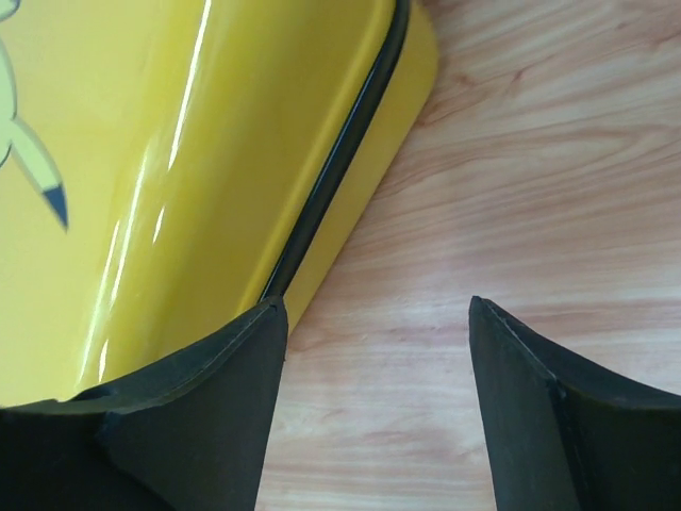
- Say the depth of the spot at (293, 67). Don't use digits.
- twenty centimetres
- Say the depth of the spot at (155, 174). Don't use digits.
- twenty centimetres
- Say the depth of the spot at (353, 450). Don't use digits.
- forty-three centimetres
